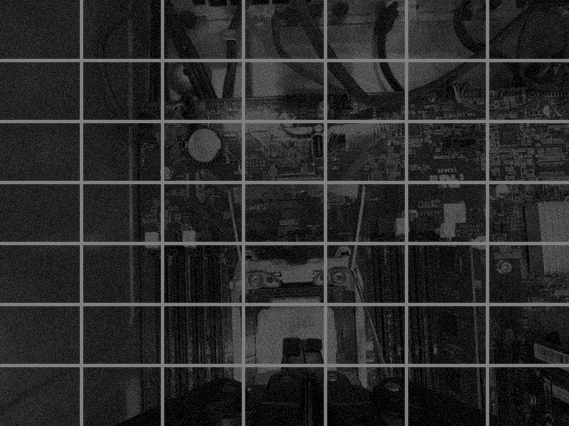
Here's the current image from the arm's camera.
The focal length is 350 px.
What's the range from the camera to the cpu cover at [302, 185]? 8.0 inches
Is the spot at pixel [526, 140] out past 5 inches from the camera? yes
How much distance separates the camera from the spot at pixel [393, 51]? 8.9 inches
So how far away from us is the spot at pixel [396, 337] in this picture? 7.8 inches
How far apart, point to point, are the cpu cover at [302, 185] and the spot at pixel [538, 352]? 5.7 inches
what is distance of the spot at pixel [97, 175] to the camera 6.6 inches
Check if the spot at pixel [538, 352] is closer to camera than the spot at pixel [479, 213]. yes
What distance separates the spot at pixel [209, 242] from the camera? 7.7 inches
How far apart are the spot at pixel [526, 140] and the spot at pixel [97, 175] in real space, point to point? 9.4 inches
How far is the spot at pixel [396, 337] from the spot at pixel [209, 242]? 4.6 inches
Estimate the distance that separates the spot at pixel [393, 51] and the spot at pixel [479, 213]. 4.6 inches
